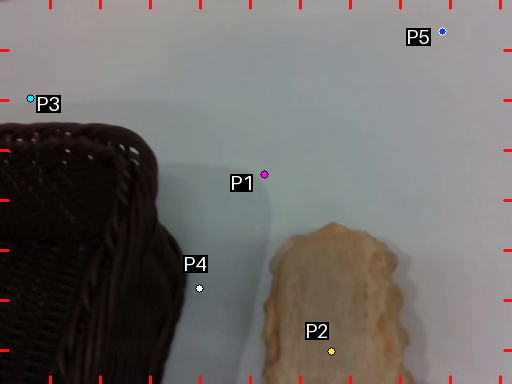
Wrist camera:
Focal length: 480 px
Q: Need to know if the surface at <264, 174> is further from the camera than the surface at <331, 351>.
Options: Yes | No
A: Yes
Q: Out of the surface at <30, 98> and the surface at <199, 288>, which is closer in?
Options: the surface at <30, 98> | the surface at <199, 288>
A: the surface at <199, 288>
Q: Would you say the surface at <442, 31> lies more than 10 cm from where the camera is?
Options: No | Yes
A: Yes
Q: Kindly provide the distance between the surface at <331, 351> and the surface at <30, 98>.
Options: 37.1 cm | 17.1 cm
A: 37.1 cm
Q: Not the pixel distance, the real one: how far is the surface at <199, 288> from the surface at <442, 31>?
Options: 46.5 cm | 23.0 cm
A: 23.0 cm
